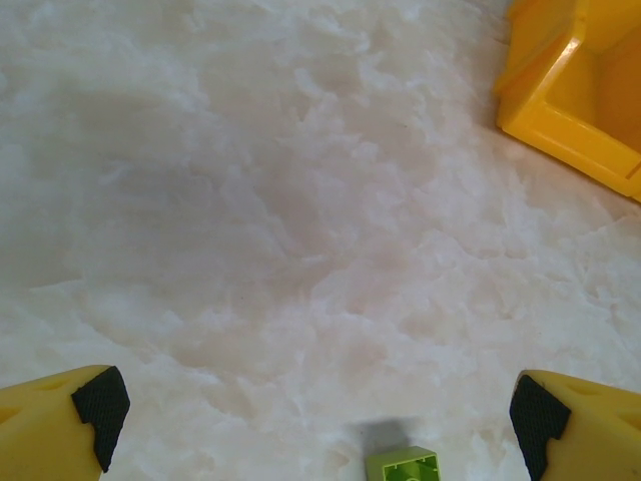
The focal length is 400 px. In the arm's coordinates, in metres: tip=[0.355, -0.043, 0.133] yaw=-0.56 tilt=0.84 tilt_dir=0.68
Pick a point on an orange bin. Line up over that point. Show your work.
Orange bin: at (576, 90)
Spot straight below the gripper: (236, 381)
Gap right in the image ≈ 0.280 m
Gap up in the image ≈ 0.244 m
Image right, in the arm's axes = (cos(yaw), sin(yaw)) = (cos(-0.56), sin(-0.56)) = (0.847, -0.531)
Image up, in the arm's axes = (-sin(yaw), cos(yaw)) = (0.531, 0.847)
Move = gap right × image right + gap up × image up = 0.280 × (0.847, -0.531) + 0.244 × (0.531, 0.847) = (0.367, 0.058) m
Target = tip + move = (0.355, -0.043) + (0.367, 0.058) = (0.722, 0.015) m
Distance to move = √(0.367² + 0.058²) = 0.372 m
Lined up before moving (within 0.02 m)? 0.372 ≥ 0.02, so no
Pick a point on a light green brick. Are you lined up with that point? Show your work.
Light green brick: at (403, 467)
Spot straight below the gripper: (236, 381)
Gap right in the image ≈ 0.089 m
Gap up in the image ≈ -0.044 m
Image right, in the arm's axes = (cos(yaw), sin(yaw)) = (cos(-0.56), sin(-0.56)) = (0.847, -0.531)
Image up, in the arm's axes = (-sin(yaw), cos(yaw)) = (0.531, 0.847)
Move = gap right × image right + gap up × image up = 0.089 × (0.847, -0.531) + (-0.044) × (0.531, 0.847) = (0.052, -0.085) m
Target = tip + move = (0.355, -0.043) + (0.052, -0.085) = (0.407, -0.128) m
Distance to move = √(0.052² + (-0.085)²) = 0.100 m
Lined up (within 0.02 m)? 0.100 ≥ 0.02, so no
